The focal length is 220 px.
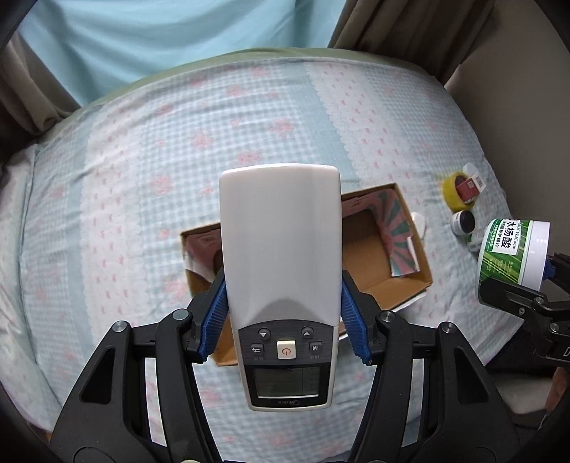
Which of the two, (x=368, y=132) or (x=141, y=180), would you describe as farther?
(x=368, y=132)

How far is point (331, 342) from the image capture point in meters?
0.094

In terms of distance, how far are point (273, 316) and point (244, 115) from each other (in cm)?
43.4

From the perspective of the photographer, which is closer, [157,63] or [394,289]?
[394,289]

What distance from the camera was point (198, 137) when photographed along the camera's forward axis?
40.3cm

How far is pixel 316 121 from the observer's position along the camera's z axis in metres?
0.440

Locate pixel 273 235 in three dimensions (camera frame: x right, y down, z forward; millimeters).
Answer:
(-6, 7, 99)

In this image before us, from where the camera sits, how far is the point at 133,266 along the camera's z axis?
318 mm

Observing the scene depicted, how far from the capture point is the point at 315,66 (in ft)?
1.622

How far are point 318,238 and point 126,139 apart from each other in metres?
0.519

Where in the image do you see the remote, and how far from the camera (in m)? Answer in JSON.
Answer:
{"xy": [281, 256], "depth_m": 0.099}

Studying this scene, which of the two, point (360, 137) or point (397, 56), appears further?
point (397, 56)

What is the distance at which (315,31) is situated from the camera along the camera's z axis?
0.625 meters

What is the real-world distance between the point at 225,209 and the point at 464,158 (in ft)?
2.242

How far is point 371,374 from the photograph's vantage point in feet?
0.985

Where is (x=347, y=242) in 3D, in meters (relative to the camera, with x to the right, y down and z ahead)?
(0.104, 0.038, 0.368)

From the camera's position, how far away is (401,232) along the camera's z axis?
310 millimetres

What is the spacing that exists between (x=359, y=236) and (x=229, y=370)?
320 mm
